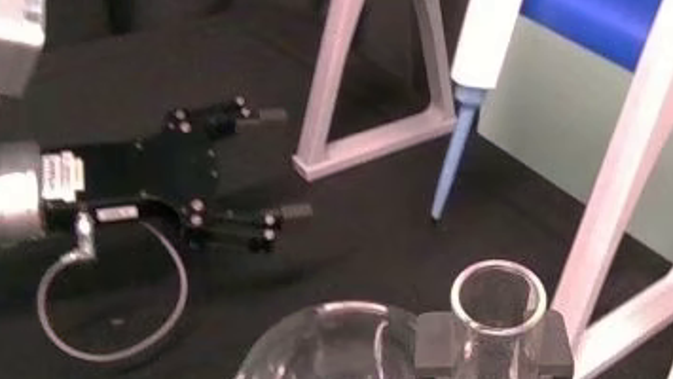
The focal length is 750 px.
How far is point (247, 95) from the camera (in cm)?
75.2
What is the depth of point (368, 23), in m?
1.00
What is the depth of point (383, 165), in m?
0.66
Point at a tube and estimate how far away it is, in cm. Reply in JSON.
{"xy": [499, 300], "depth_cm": 15.2}
